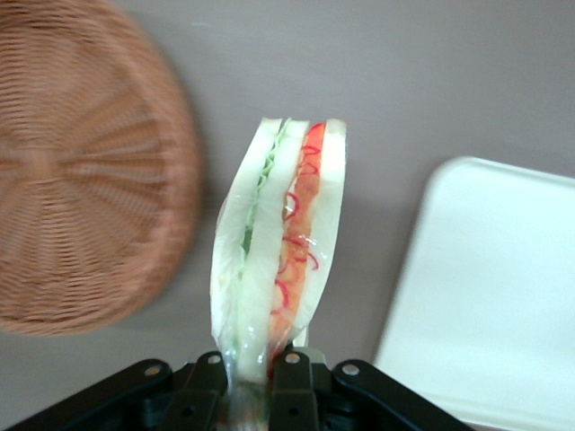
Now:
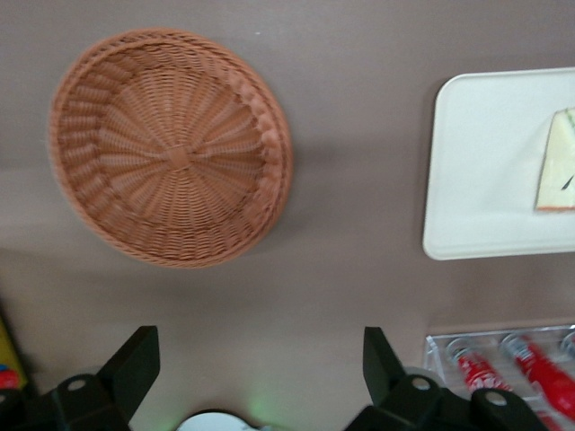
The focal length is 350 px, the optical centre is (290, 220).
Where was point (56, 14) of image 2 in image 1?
out of view
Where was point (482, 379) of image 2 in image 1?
out of view
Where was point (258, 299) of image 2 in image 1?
hidden
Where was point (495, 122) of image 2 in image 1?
[506, 235]
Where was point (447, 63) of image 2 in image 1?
[457, 137]
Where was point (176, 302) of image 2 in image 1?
[2, 366]
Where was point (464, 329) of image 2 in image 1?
out of view
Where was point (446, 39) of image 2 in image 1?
[462, 105]
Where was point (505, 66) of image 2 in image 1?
[534, 164]
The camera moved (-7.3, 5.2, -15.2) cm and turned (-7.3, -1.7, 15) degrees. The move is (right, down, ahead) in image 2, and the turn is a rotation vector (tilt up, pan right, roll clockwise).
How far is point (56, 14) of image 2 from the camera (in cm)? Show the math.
Same point in image 1: out of view, so can't triangulate
Depth ≈ 41.1 cm
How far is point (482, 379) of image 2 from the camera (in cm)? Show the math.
Same point in image 1: out of view, so can't triangulate
Depth ≈ 51.7 cm
